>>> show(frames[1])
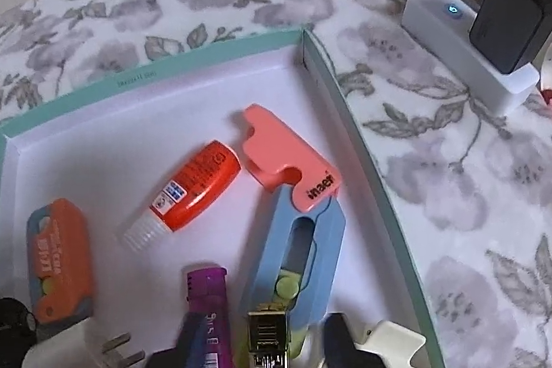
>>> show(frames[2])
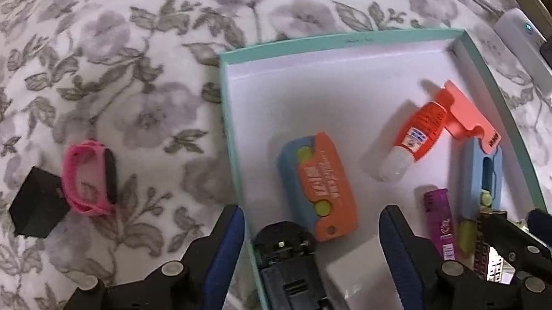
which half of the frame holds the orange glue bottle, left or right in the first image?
left
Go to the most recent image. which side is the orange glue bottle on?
right
